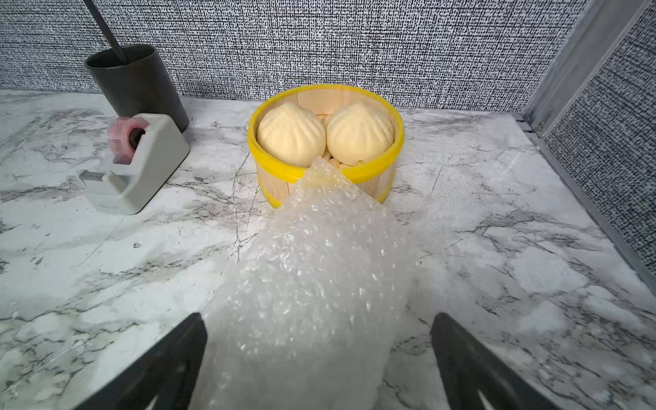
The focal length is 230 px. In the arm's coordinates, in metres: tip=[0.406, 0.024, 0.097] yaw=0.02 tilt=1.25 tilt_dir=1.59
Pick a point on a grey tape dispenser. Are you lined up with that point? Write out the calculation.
Grey tape dispenser: pixel (134, 166)
Going straight down, the gripper lands at: (322, 374)
Offset right in the image ≈ -0.202 m
Offset up in the image ≈ 0.165 m
Image right, in the arm's axes = (cos(yaw), sin(yaw)) = (cos(0.02), sin(0.02)) = (1.000, 0.020)
Image up, in the arm's axes = (-sin(yaw), cos(yaw)) = (-0.020, 1.000)
Move = offset right × image right + offset up × image up = -0.202 × (1.000, 0.020) + 0.165 × (-0.020, 1.000) = (-0.205, 0.161) m
Goal = tip + move = (0.406, 0.024) + (-0.205, 0.161) = (0.201, 0.185) m
Distance to move = √((-0.205)² + 0.161²) = 0.261 m
Lined up (within 0.02 m)? 0.261 ≥ 0.02, so no
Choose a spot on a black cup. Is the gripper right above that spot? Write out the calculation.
Black cup: pixel (139, 85)
Going straight down, the gripper lands at: (322, 374)
Offset right in the image ≈ -0.223 m
Offset up in the image ≈ 0.257 m
Image right, in the arm's axes = (cos(yaw), sin(yaw)) = (cos(0.02), sin(0.02)) = (1.000, 0.020)
Image up, in the arm's axes = (-sin(yaw), cos(yaw)) = (-0.020, 1.000)
Move = offset right × image right + offset up × image up = -0.223 × (1.000, 0.020) + 0.257 × (-0.020, 1.000) = (-0.228, 0.253) m
Goal = tip + move = (0.406, 0.024) + (-0.228, 0.253) = (0.178, 0.277) m
Distance to move = √((-0.228)² + 0.253²) = 0.341 m
Lined up (within 0.02 m)? 0.341 ≥ 0.02, so no
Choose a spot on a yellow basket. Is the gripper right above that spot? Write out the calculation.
Yellow basket: pixel (273, 164)
Going straight down, the gripper lands at: (322, 374)
Offset right in the image ≈ -0.043 m
Offset up in the image ≈ 0.133 m
Image right, in the arm's axes = (cos(yaw), sin(yaw)) = (cos(0.02), sin(0.02)) = (1.000, 0.020)
Image up, in the arm's axes = (-sin(yaw), cos(yaw)) = (-0.020, 1.000)
Move = offset right × image right + offset up × image up = -0.043 × (1.000, 0.020) + 0.133 × (-0.020, 1.000) = (-0.046, 0.132) m
Goal = tip + move = (0.406, 0.024) + (-0.046, 0.132) = (0.360, 0.156) m
Distance to move = √((-0.046)² + 0.132²) = 0.140 m
Lined up (within 0.02 m)? 0.140 ≥ 0.02, so no
